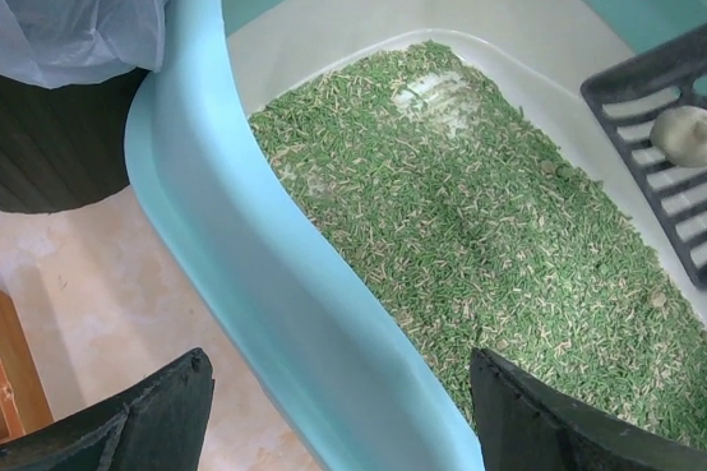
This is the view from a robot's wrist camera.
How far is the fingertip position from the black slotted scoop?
Distance is 7.7 inches.
